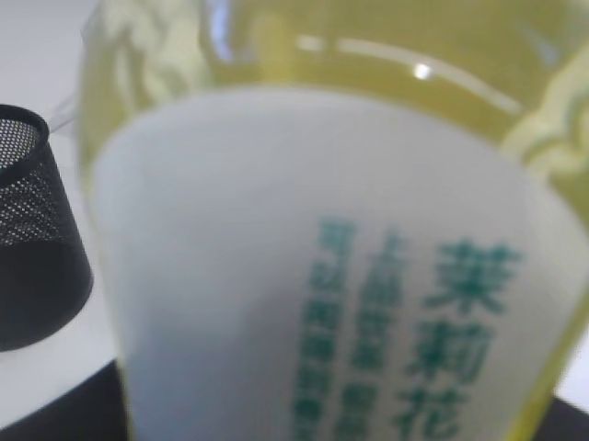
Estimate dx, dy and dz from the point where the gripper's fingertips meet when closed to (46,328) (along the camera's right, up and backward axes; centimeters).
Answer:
(-13.5, -3.4, -12.4)

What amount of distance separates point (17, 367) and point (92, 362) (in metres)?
0.04

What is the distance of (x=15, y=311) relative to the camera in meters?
0.23

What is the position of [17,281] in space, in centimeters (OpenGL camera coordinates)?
(-13.4, -3.7, -22.2)

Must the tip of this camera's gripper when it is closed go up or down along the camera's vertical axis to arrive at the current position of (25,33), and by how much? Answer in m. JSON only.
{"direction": "up", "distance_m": 0.235}

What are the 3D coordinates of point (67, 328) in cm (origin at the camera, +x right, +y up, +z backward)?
(-12.6, -6.8, -25.3)

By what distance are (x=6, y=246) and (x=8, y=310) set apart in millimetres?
40

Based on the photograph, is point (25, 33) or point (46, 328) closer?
point (46, 328)

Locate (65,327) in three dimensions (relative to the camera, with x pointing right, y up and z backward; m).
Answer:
(-0.127, -0.068, -0.253)

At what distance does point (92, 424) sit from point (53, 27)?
620 millimetres

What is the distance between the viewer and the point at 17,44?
509mm

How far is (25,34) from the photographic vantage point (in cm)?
53.6

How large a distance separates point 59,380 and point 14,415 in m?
0.02

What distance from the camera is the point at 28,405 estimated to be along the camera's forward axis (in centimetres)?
21.6

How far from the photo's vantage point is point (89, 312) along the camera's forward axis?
262mm

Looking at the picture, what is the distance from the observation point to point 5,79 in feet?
1.44

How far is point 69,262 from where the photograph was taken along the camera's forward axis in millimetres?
243

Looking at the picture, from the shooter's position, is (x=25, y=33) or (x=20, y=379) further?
(x=25, y=33)

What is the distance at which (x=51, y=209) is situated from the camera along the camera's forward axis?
0.713 ft

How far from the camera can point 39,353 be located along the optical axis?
0.786ft

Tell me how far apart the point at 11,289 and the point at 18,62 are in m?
0.35

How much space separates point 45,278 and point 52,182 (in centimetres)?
5.3

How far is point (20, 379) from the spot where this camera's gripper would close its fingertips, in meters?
0.18
